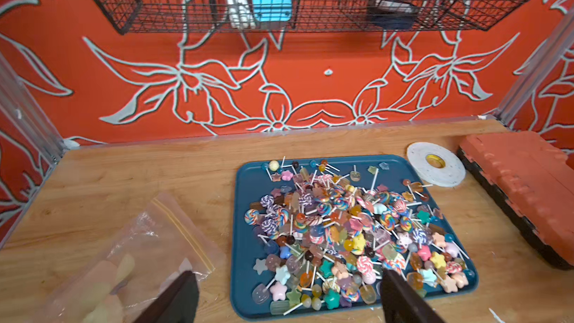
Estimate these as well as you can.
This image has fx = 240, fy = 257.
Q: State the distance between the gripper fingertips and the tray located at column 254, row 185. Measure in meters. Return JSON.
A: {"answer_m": 0.381}
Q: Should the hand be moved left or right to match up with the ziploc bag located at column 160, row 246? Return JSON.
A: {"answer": "left"}
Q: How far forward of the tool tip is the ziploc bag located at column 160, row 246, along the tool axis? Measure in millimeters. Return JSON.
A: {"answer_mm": 204}
